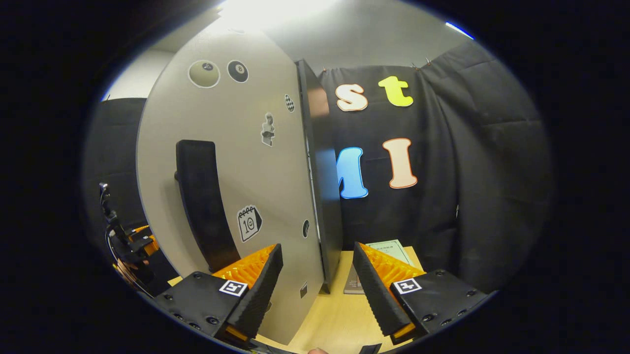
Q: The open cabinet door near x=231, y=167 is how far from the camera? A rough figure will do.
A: Roughly 14 centimeters
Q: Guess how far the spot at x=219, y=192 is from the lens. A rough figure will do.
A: Roughly 12 centimeters
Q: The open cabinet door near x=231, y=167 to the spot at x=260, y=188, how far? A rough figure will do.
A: Roughly 5 centimeters
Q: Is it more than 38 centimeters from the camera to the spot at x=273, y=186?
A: No
